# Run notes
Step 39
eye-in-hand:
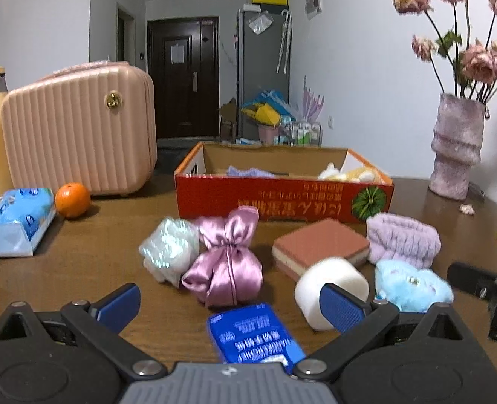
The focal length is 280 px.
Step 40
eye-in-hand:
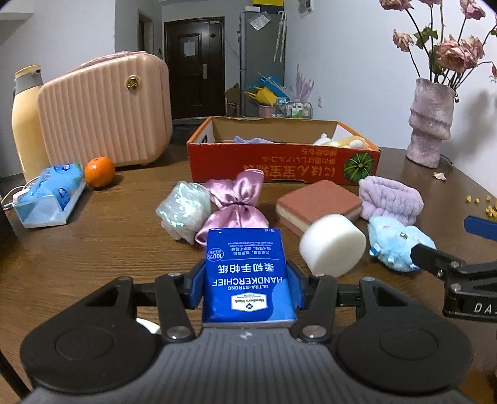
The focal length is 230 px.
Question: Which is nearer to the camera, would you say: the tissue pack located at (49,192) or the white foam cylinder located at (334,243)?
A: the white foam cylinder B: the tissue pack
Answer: A

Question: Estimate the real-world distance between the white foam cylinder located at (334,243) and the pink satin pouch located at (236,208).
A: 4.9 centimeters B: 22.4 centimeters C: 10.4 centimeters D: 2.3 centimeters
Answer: C

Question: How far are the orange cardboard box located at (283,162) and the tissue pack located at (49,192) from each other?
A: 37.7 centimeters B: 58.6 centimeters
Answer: A

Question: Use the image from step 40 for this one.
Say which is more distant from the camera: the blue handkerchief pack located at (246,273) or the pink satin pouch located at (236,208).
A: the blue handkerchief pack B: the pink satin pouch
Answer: B

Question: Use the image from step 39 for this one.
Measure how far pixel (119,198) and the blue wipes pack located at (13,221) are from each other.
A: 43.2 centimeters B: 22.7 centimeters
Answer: B

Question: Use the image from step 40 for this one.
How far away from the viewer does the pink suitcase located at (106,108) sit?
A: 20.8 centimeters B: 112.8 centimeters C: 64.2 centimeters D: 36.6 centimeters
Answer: D

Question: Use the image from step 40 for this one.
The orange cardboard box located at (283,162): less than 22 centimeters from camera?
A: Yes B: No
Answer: B

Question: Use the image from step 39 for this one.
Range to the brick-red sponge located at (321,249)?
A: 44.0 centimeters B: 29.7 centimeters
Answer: B

